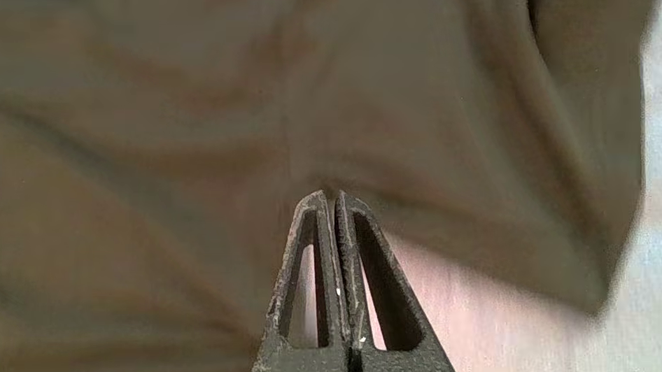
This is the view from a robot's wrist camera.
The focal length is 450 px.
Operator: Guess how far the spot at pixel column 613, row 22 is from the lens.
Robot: Approx. 199 millimeters
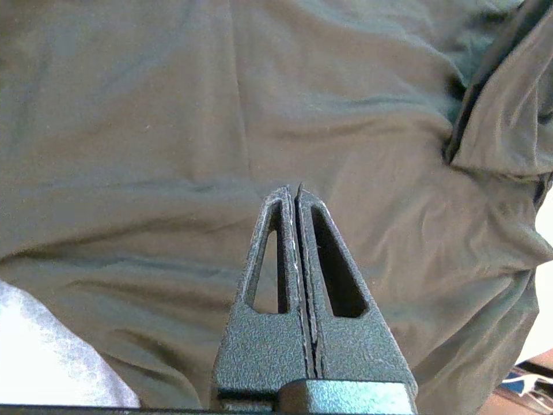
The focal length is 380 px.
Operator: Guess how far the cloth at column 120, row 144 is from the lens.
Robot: Approx. 163 millimeters
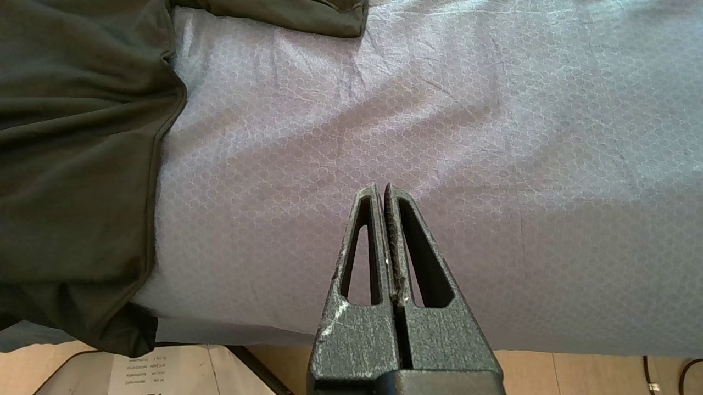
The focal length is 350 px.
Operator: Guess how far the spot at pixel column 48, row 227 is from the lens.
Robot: Approx. 234 millimeters
